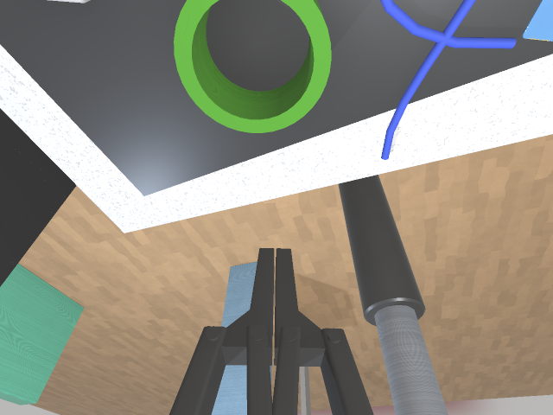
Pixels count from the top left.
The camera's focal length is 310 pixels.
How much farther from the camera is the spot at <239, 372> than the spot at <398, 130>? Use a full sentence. The extra depth of the spot at <239, 372> over the spot at <398, 130> is 1.10 metres.
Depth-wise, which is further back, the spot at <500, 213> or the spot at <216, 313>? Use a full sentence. Between the spot at <500, 213> and the spot at <216, 313>, the greater distance from the camera belongs to the spot at <216, 313>.
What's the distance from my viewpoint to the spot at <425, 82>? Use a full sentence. From the viewpoint of this photo, the spot at <425, 82> is 0.25 metres away.
